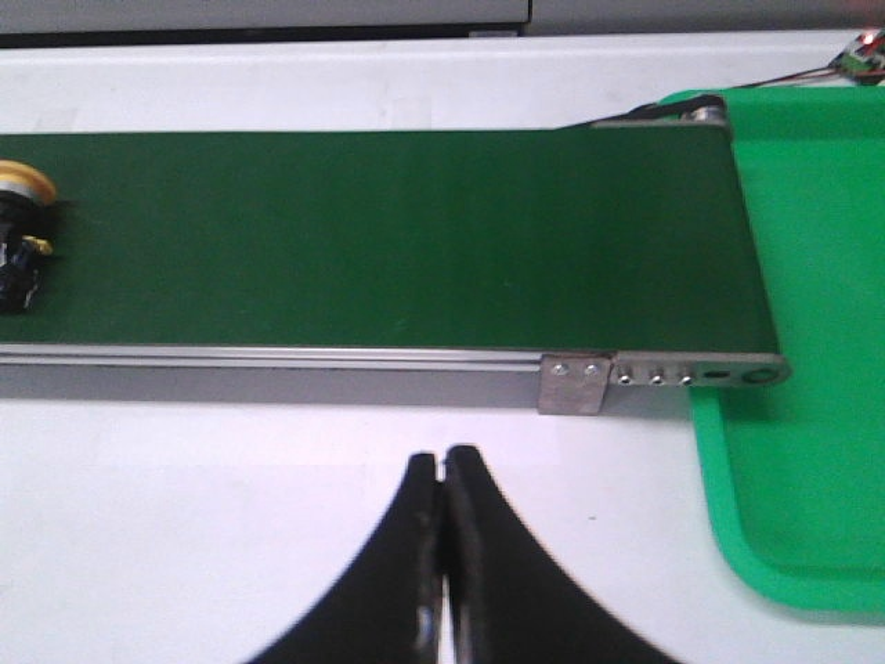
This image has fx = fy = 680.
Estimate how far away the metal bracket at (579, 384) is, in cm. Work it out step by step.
True size ≈ 3.3 cm
Endpoints: (539, 384), (606, 384)
Apparent size = 606 − 539 = 67 px
Depth = focal length × true size ÷ apparent size = 680 × 3.3 ÷ 67 = 33.5 cm
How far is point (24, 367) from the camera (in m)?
0.412
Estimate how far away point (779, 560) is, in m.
0.327
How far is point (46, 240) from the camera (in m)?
0.372
